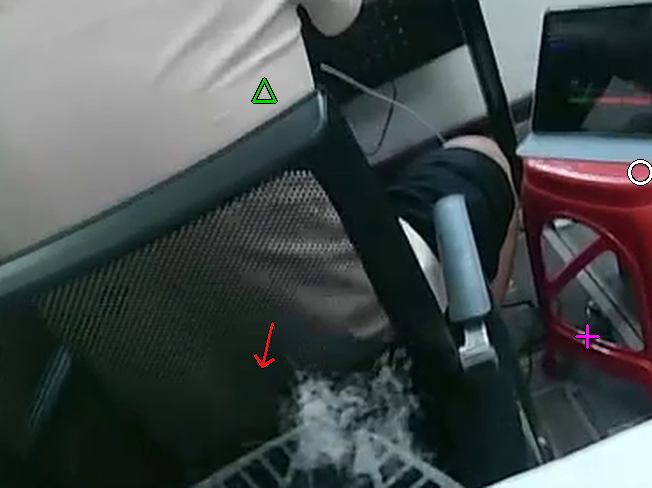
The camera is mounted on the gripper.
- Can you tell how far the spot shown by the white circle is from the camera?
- approx. 93.4cm
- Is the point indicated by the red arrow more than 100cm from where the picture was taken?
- no
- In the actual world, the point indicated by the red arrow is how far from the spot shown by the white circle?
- approx. 57.8cm
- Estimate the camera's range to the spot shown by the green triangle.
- approx. 63.6cm
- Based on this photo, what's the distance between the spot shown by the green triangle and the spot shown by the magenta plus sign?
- approx. 75.6cm
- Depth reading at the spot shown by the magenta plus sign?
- approx. 119.1cm
